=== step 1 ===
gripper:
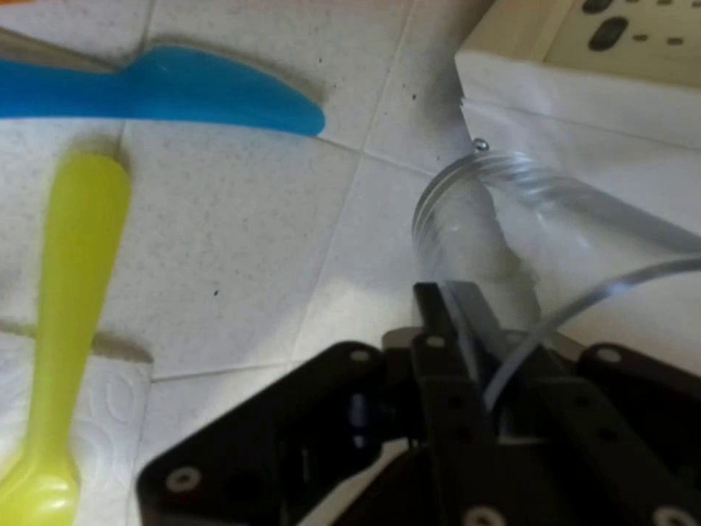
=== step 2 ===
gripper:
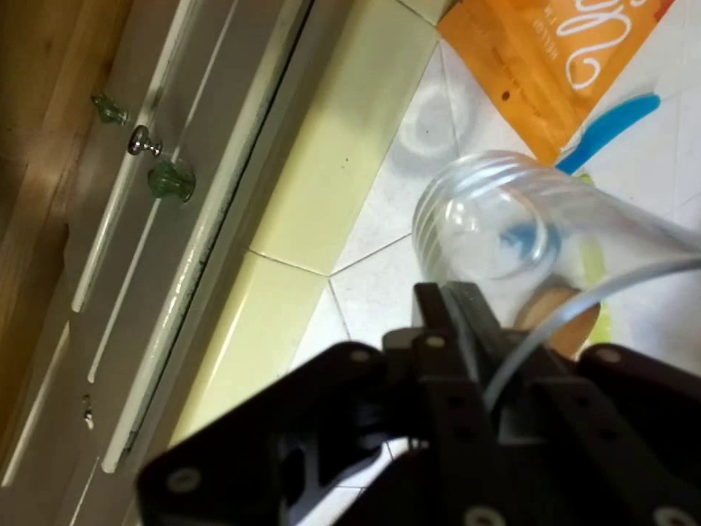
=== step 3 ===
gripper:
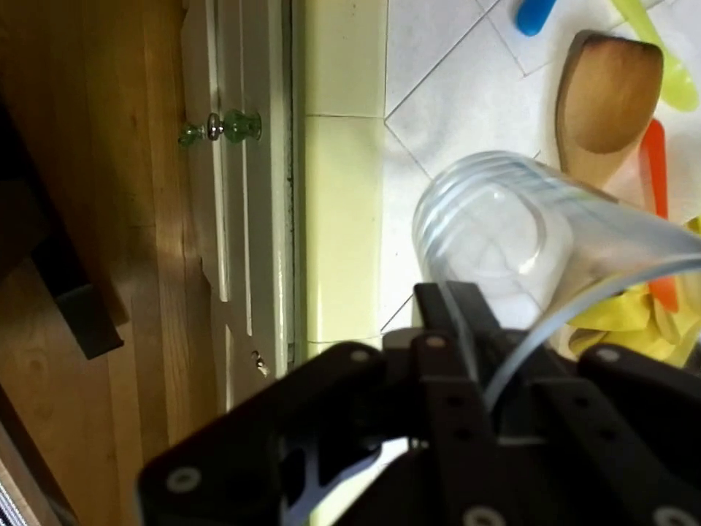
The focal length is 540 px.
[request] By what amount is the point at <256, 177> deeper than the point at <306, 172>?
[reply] Around 0.15 m deeper.
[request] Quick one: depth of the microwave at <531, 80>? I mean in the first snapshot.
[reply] It's 0.22 m away.
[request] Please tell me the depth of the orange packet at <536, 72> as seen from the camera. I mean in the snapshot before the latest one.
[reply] That's 0.33 m.
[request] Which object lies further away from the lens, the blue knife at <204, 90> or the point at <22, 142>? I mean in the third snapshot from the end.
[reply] The blue knife at <204, 90>, it's more distant.
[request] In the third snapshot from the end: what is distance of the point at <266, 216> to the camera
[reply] Close to 0.22 m.
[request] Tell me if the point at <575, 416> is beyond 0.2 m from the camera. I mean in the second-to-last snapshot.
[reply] No.
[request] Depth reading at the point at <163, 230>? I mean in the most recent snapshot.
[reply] I'd say 1.19 m.
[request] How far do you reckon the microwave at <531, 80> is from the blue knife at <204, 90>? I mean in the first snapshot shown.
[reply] approx 0.13 m
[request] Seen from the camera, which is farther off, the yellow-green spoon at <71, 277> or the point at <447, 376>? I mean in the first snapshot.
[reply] The yellow-green spoon at <71, 277> is deeper.
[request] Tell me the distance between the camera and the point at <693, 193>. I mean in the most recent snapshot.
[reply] I'd say 0.44 m.
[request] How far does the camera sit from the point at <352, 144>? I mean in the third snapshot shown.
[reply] Depth: 0.36 m.
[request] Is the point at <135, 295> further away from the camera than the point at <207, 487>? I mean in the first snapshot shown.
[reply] Yes.
